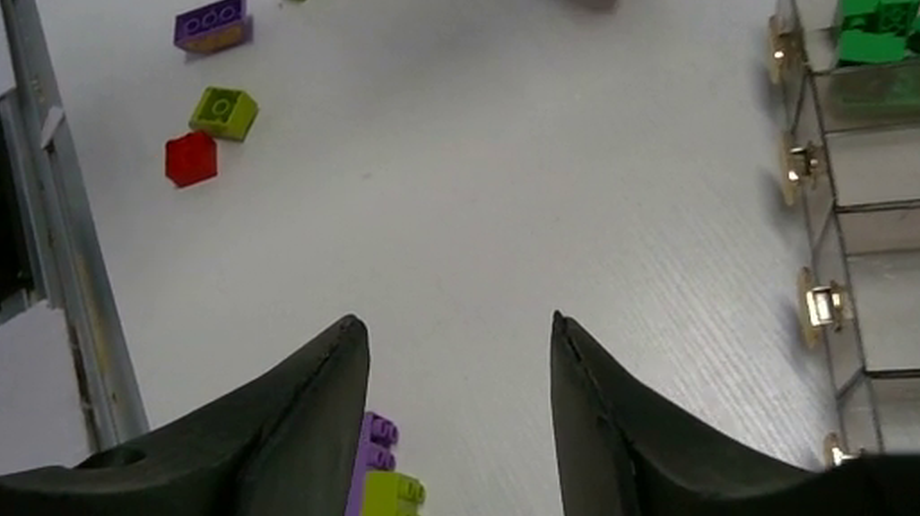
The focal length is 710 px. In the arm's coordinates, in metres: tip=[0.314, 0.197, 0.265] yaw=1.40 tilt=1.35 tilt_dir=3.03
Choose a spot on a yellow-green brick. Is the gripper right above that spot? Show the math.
Yellow-green brick: pixel (393, 495)
Going straight down, the gripper lands at: (592, 491)
Error right in the picture ≈ -0.100 m
Error up in the picture ≈ -0.003 m
Picture right, in the arm's axes = (cos(yaw), sin(yaw)) = (cos(1.40), sin(1.40)) = (0.170, 0.985)
Picture up, in the arm's axes = (-sin(yaw), cos(yaw)) = (-0.985, 0.170)
Move = error right × picture right + error up × picture up = -0.100 × (0.170, 0.985) + (-0.003) × (-0.985, 0.170) = (-0.014, -0.099) m
Goal = tip + move = (0.314, 0.197) + (-0.014, -0.099) = (0.300, 0.098) m
Distance to move = √((-0.014)² + (-0.099)²) = 0.100 m
Lined up (within 0.02 m)? 0.100 ≥ 0.02, so no
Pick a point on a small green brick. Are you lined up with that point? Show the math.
Small green brick: pixel (226, 110)
Going straight down, the gripper lands at: (592, 491)
Error right in the picture ≈ -0.252 m
Error up in the picture ≈ 0.273 m
Picture right, in the arm's axes = (cos(yaw), sin(yaw)) = (cos(1.40), sin(1.40)) = (0.170, 0.985)
Picture up, in the arm's axes = (-sin(yaw), cos(yaw)) = (-0.985, 0.170)
Move = error right × picture right + error up × picture up = -0.252 × (0.170, 0.985) + 0.273 × (-0.985, 0.170) = (-0.312, -0.202) m
Goal = tip + move = (0.314, 0.197) + (-0.312, -0.202) = (0.002, -0.005) m
Distance to move = √((-0.312)² + (-0.202)²) = 0.372 m
Lined up (within 0.02 m)? 0.372 ≥ 0.02, so no
